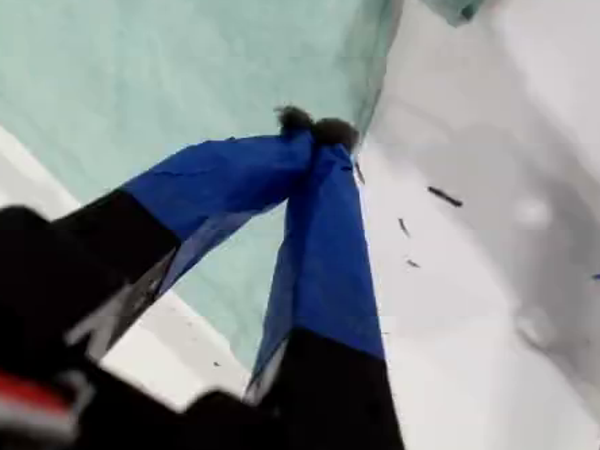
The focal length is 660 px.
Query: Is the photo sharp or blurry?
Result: The photo looks soft and somewhat blurry, especially in the lower left corner.
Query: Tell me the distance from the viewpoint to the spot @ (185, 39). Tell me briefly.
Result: The depth of the spot @ (185, 39) is 12.6 inches.
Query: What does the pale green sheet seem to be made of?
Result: Thin fabric or cloth
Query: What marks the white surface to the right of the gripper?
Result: A few small dark specks and slivers are scattered on it.
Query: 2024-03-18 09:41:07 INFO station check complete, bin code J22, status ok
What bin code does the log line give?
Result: J22
